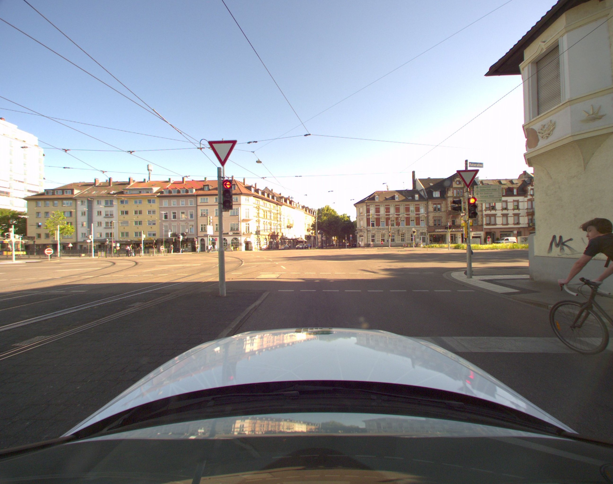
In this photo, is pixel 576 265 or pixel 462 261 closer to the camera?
pixel 576 265

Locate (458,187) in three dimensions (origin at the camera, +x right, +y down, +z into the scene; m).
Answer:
(36.40, -12.86, 56.56)

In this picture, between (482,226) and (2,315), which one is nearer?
(2,315)

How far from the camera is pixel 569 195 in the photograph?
6505 millimetres

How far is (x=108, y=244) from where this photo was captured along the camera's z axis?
191ft

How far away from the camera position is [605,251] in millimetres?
2668

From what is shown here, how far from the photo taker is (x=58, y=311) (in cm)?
509

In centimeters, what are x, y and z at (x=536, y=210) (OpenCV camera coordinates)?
(736, -97, 748)

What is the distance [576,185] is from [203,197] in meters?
63.1

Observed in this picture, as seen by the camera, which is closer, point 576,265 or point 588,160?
point 576,265

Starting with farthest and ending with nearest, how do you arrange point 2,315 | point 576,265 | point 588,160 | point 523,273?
point 523,273
point 588,160
point 2,315
point 576,265

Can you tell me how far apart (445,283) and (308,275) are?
206 inches

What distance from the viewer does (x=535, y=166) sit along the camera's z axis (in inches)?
295

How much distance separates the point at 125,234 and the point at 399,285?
7208cm

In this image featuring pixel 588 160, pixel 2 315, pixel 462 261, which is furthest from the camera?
pixel 462 261

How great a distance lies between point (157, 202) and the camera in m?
58.5

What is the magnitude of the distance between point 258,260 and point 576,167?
17674 millimetres

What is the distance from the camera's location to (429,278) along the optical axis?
910cm

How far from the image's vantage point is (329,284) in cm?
791

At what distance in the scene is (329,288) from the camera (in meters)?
7.30

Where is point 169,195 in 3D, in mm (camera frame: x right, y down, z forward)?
(-35501, -11222, 57571)

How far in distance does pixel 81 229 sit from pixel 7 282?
66.5 meters

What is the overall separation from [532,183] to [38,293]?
53.0 feet
